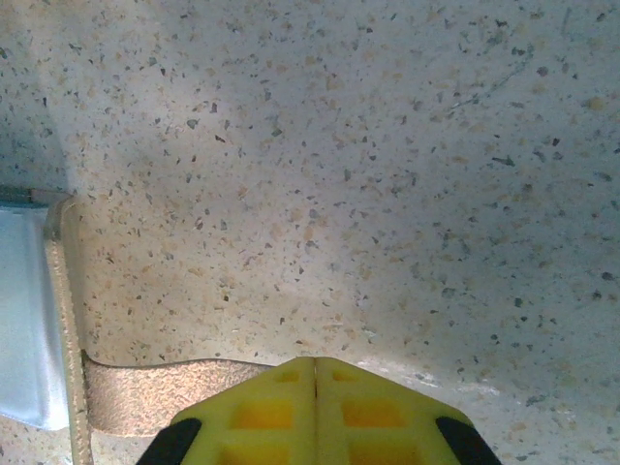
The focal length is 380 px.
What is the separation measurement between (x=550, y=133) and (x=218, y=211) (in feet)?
0.326

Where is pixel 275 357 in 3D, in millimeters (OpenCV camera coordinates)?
(-12, 42, 129)

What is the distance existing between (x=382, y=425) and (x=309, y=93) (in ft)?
0.295

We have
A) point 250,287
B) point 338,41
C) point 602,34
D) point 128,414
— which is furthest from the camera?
point 128,414

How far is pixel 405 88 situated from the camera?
0.103m

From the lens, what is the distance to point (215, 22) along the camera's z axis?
12.0 centimetres

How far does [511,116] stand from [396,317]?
0.063 metres

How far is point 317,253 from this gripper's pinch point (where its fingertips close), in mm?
39

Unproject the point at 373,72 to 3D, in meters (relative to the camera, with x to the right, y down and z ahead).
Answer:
(0.017, -0.046, 0.106)

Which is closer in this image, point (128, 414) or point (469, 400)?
point (469, 400)

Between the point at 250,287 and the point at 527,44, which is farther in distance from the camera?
the point at 250,287

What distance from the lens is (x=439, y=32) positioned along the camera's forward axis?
0.324ft

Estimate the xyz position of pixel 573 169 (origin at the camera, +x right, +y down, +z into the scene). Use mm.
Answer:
(65, -17, 93)

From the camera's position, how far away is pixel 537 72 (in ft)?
0.303

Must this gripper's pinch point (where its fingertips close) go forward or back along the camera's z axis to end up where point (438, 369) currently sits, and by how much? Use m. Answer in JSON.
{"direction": "forward", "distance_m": 0.018}

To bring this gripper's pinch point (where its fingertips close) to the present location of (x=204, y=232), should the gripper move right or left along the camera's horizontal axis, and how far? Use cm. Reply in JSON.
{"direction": "left", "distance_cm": 3.9}

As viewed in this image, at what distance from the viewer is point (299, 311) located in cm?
12.4

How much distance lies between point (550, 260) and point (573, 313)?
0.015 metres

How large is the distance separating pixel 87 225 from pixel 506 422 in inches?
6.39

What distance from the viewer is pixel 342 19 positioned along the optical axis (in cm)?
10.7

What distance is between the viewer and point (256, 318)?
130 mm

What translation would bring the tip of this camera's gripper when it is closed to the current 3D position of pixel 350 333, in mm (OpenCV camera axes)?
(11, -4, 26)

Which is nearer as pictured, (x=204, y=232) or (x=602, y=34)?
(x=602, y=34)

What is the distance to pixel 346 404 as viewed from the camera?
0.229 feet

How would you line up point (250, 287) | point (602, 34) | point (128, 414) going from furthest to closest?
1. point (128, 414)
2. point (250, 287)
3. point (602, 34)

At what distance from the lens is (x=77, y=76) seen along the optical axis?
0.469ft

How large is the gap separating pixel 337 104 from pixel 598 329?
0.092 metres
